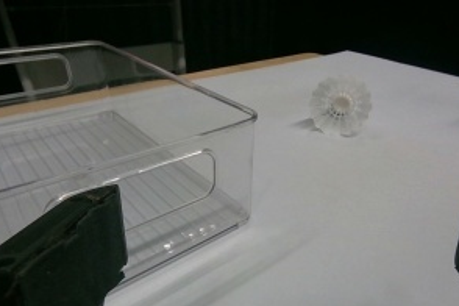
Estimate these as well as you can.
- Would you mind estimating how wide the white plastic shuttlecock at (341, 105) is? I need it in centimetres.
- 6.4 centimetres
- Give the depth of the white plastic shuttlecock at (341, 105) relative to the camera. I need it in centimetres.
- 37.2 centimetres
